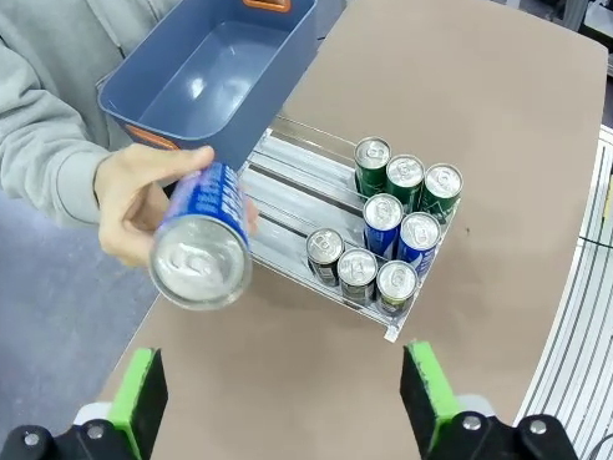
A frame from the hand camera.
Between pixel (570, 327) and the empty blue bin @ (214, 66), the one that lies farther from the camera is pixel (570, 327).
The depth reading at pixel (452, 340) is 0.635 metres.
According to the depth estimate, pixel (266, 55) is 0.609 metres from the camera.
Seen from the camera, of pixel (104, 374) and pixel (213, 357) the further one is pixel (104, 374).
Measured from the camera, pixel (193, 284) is 0.264 metres away.
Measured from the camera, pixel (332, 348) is 0.658 metres away.
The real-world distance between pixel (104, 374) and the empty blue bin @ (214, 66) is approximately 1.422 metres.
